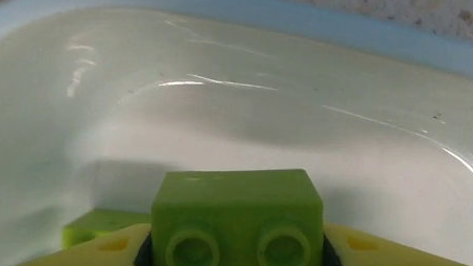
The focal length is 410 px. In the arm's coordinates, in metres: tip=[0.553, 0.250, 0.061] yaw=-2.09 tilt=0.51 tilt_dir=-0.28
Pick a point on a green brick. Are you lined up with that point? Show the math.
Green brick: at (236, 203)
Where the gripper would land: (236, 244)
Error right in the picture: about 0.003 m
Error up in the picture: about 0.013 m
Picture right, in the arm's axes = (cos(yaw), sin(yaw)) = (cos(-2.09), sin(-2.09)) = (-0.496, -0.868)
Picture up, in the arm's axes = (-sin(yaw), cos(yaw)) = (0.868, -0.496)
Move = error right * picture right + error up * picture up = 0.003 * (-0.496, -0.868) + 0.013 * (0.868, -0.496) = (0.010, -0.009) m
Target = tip + move = (0.553, 0.250) + (0.010, -0.009) = (0.563, 0.241) m
Distance to move = sqrt(0.010^2 + (-0.009)^2) = 0.013 m
Lined up (within 0.02 m)? 0.013 < 0.02, so yes
